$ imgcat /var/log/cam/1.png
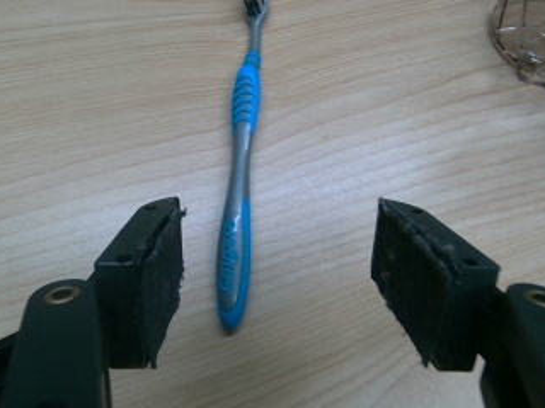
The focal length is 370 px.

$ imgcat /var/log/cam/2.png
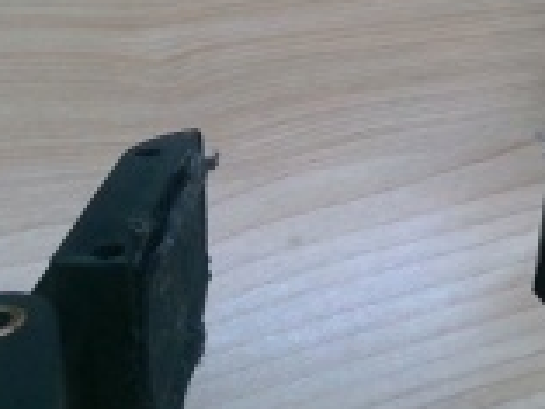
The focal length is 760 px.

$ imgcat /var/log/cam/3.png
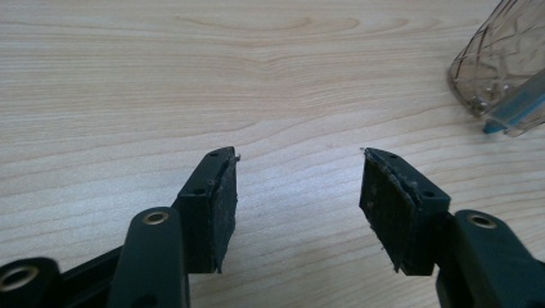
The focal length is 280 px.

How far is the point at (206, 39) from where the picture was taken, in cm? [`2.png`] 23.4
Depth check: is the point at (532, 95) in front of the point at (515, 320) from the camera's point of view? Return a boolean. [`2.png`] False
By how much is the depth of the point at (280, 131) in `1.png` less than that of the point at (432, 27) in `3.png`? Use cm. 7.0
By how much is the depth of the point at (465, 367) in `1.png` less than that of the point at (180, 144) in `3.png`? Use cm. 5.8
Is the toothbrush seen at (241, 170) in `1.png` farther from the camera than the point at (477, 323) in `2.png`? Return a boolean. False
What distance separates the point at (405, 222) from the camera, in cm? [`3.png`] 7.5
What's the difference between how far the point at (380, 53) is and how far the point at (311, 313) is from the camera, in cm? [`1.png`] 6.0
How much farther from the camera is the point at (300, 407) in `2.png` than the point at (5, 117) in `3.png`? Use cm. 4.5
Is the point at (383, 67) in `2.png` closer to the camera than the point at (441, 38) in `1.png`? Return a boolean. False
